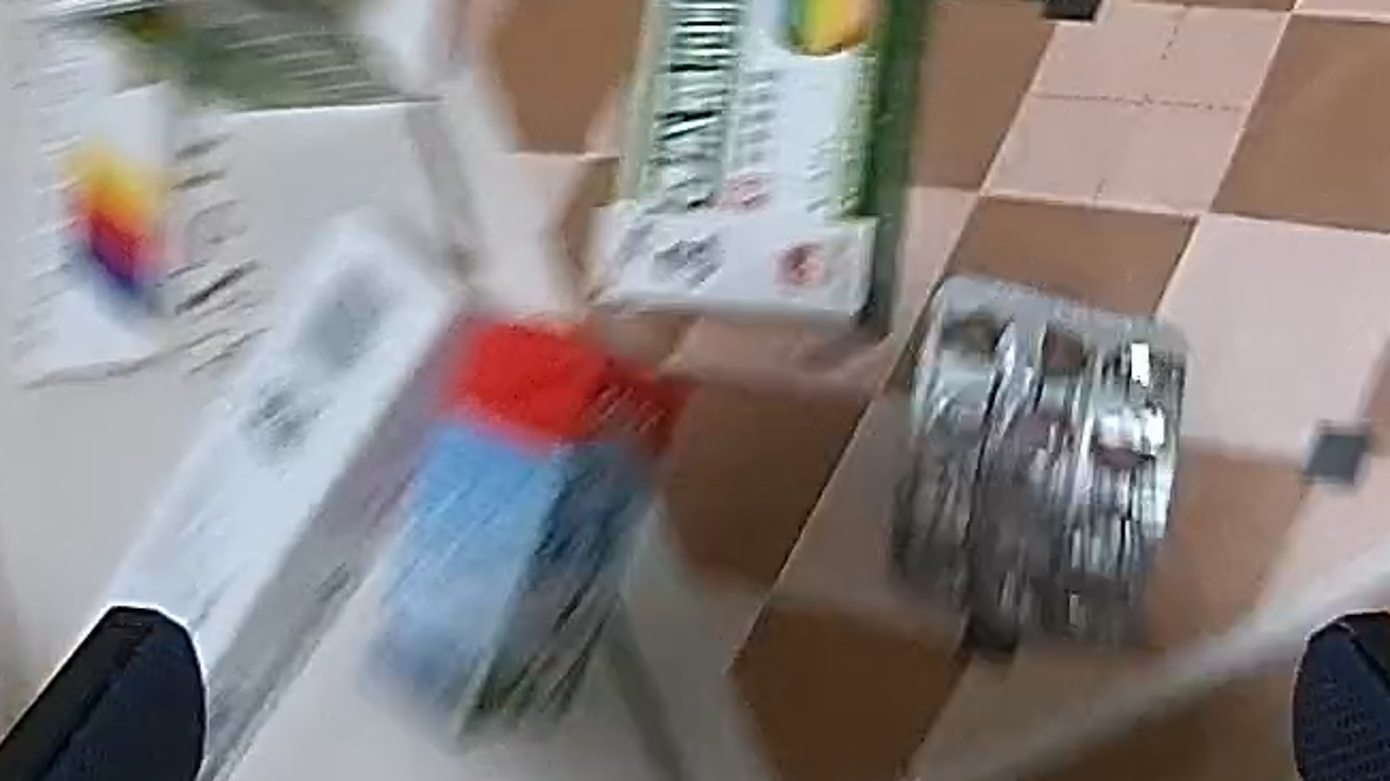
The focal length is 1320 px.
If only the right half of the picture were blacked out, would the foil pack be mostly blacked out too?

Yes

If a crop mistakenly cut the foil pack out of the photo, which half was removed, right or left?

Right

